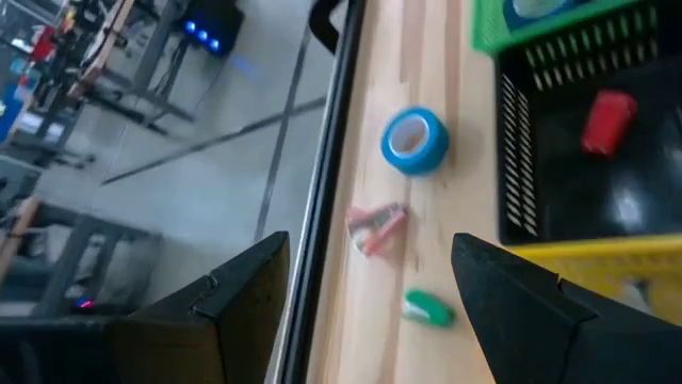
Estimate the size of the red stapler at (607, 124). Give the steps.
Real span ~ 4.1 cm
Opposite edges: (597, 154), (620, 92)
Span in pixels = sqrt((620 - 597)**2 + (154 - 92)**2) = 66 px
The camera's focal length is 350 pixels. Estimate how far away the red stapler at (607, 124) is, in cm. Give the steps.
Depth = focal length * real span / span in pixels = 350 * 4.1 / 66 = 21.7 cm
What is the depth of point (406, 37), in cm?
41.4
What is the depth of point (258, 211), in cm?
197.5
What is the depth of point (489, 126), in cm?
30.2
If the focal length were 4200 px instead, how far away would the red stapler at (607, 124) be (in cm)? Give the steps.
Depth = focal length * real span / span in pixels = 4200 * 4.1 / 66 = 260.9 cm
